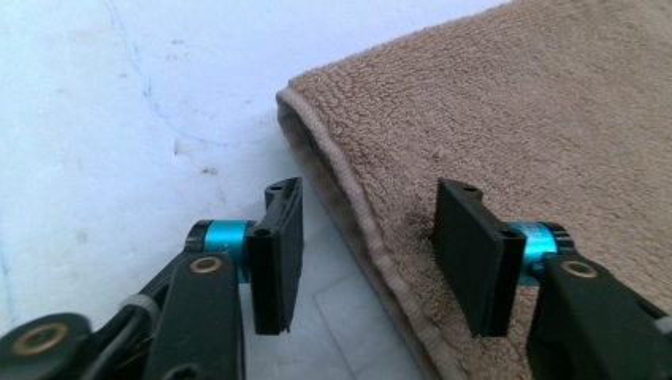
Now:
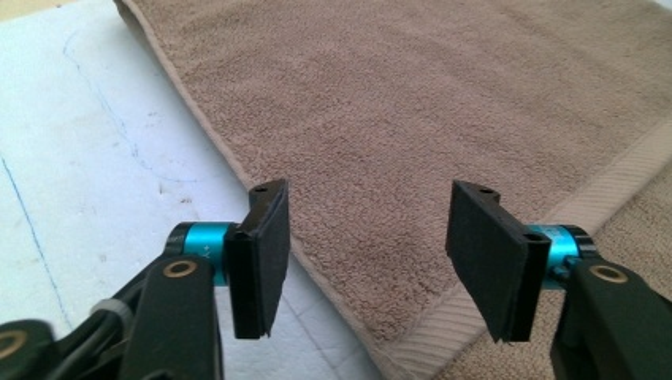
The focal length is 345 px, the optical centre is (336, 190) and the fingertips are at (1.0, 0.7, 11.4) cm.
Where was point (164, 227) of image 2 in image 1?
[174, 204]
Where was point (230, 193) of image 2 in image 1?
[271, 169]
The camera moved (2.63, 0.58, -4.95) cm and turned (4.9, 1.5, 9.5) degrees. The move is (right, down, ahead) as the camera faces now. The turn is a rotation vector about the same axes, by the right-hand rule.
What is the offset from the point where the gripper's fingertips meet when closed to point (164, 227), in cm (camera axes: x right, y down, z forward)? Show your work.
Match in image 1: (174, 204)
Lens distortion: small
Without the rotation = (174, 204) rotated by (-4.9, -1.5, -9.5) degrees = (168, 262)
Disparity in y = 262 - 227 = 35 px
Pixels from centre = 262 - 190 = 72 px
Depth = (focal length × move down - pixels from centre × move ahead) / disparity = (345 × 0.58 - 72 × (-4.95)) / 35 = (200.1 - (-356.4)) / 35 = 556.5 / 35 = 15.9 cm
Right of the camera = (x - centre x) × depth / focal length = (164 - 336) × 15.9 / 345 = -7.9 cm
Down from the camera = (y - centre y) × depth / focal length = (227 - 190) × 15.9 / 345 = 1.7 cm
From the fingertips = (right, down, depth) - fingertips = (-7.9, 1.7, 15.9) - (1.0, 0.7, 11.4) = (-8.9, 1.0, 4.5) cm
Between the fingers? no
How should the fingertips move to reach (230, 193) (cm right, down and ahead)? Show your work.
Match in image 1: (271, 169)
Lens distortion: small
Without the rotation = (271, 169) rotated by (-4.9, -1.5, -9.5) degrees = (262, 210)
Disparity in x = 262 - 230 = 32 px
Pixels from centre = 262 - 336 = -74 px
Depth = (focal length × move right - pixels from centre × move ahead) / disparity = (345 × 2.63 - (-74) × (-4.95)) / 32 = (907.35 - 366.3) / 32 = 541.05 / 32 = 16.9 cm
Right of the camera = (x - centre x) × depth / focal length = (230 - 336) × 16.9 / 345 = -5.2 cm
Down from the camera = (y - centre y) × depth / focal length = (193 - 190) × 16.9 / 345 = 0.1 cm
From the fingertips = (right, down, depth) - fingertips = (-5.2, 0.1, 16.9) - (1.0, 0.7, 11.4) = (-6.2, -0.6, 5.5) cm
Between the fingers? no
